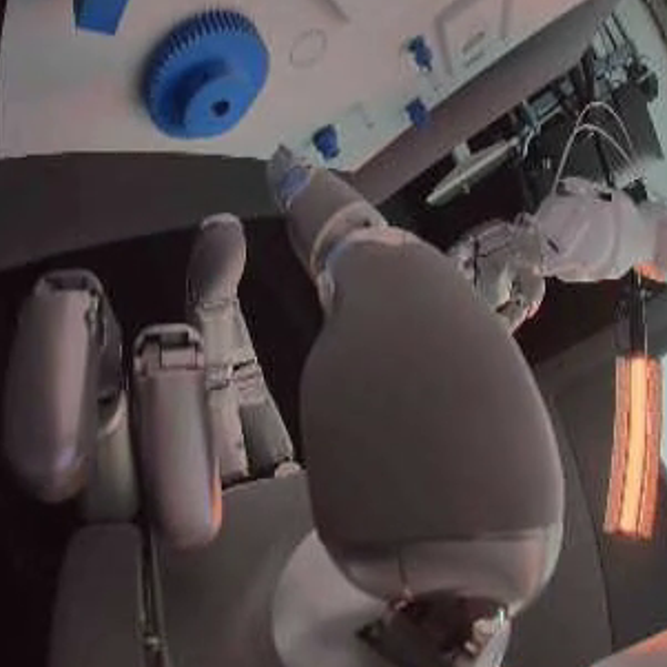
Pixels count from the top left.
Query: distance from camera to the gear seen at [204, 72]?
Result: 10.6 centimeters
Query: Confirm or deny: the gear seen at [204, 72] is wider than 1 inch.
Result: yes
